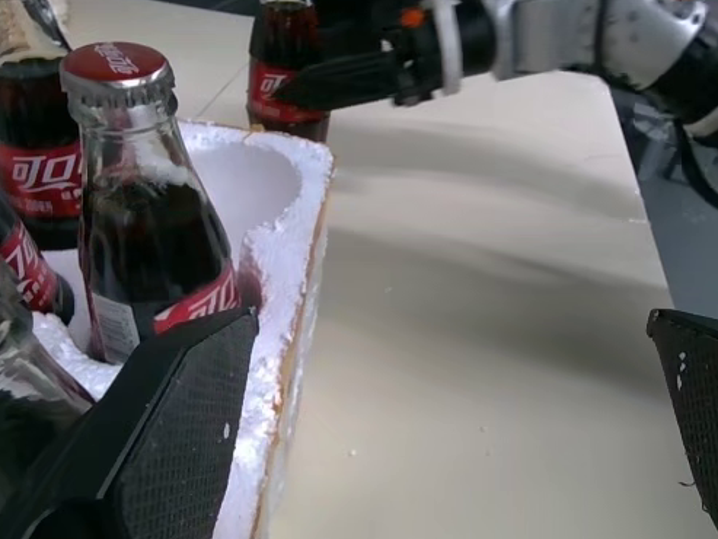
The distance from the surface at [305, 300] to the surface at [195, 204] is two inches.
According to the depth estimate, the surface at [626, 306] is fourteen inches from the camera.
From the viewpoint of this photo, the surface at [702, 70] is thirteen inches away.
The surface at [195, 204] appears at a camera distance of seven inches.
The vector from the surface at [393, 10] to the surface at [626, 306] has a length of nine inches.
